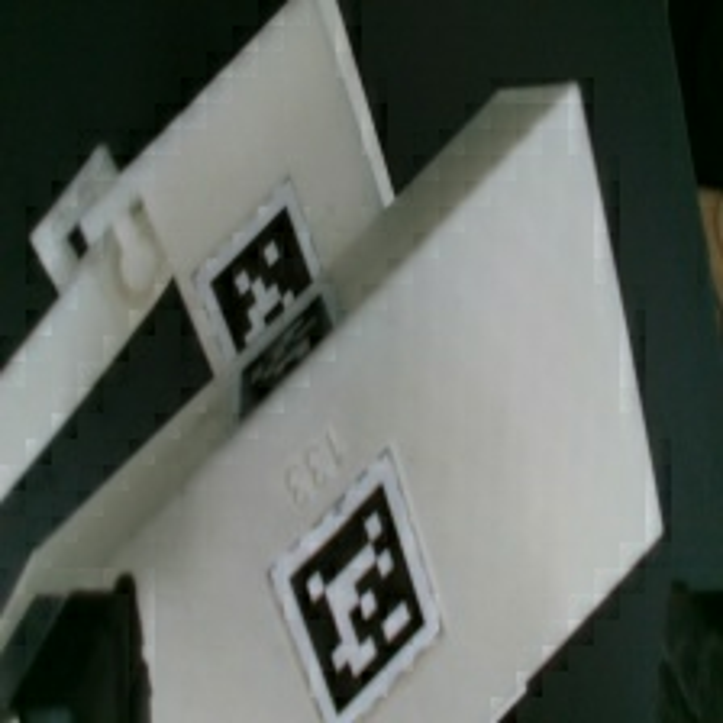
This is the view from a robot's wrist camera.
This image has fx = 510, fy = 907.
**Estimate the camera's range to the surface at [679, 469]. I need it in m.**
0.313 m

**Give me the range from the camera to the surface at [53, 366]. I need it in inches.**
4.5 in

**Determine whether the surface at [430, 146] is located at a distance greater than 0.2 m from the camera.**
Yes

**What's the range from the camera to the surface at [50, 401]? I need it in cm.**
11.6 cm

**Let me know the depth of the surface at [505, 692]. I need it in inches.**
4.0 in

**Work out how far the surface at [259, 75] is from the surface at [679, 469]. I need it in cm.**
30.3 cm

